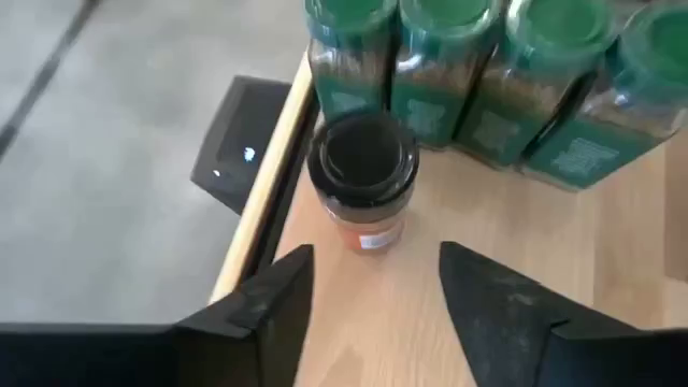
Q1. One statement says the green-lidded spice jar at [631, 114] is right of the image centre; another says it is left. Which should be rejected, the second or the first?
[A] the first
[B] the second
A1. B

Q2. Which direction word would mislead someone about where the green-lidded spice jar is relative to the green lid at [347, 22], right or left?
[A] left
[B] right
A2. A

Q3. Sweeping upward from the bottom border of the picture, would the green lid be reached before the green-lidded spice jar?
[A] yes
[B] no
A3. B

